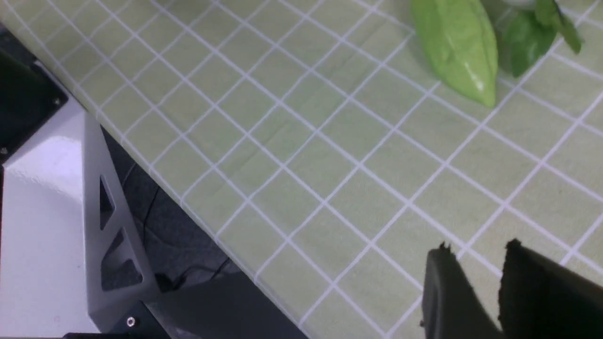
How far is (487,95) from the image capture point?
29.4 centimetres

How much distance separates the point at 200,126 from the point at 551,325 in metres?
0.332

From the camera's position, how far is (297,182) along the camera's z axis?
1.113 feet

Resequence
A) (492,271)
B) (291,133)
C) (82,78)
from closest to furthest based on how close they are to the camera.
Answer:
(492,271) < (291,133) < (82,78)

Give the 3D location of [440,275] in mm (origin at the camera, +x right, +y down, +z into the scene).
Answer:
(32, 23, 100)

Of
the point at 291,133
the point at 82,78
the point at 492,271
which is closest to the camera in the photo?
the point at 492,271

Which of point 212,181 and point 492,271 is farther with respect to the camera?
point 212,181

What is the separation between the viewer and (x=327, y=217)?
12.69 inches

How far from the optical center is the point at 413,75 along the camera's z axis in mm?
347

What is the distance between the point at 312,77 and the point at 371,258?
0.540 feet

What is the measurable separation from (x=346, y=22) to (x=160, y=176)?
21.5 cm

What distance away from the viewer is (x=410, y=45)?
35.8 centimetres

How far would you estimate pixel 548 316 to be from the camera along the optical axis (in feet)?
0.315

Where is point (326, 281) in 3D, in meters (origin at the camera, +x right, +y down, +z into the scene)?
(0.017, 0.076, 0.306)

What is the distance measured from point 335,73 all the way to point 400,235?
0.495ft

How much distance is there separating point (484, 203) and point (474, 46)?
0.352ft

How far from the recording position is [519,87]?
1.055 feet

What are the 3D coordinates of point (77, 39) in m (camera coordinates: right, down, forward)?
(-0.245, -0.148, 0.466)

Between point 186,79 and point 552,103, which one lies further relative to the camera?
point 186,79

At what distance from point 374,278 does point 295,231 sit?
69mm

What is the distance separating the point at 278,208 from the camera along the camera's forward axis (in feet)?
1.103

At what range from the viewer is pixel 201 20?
0.430 meters
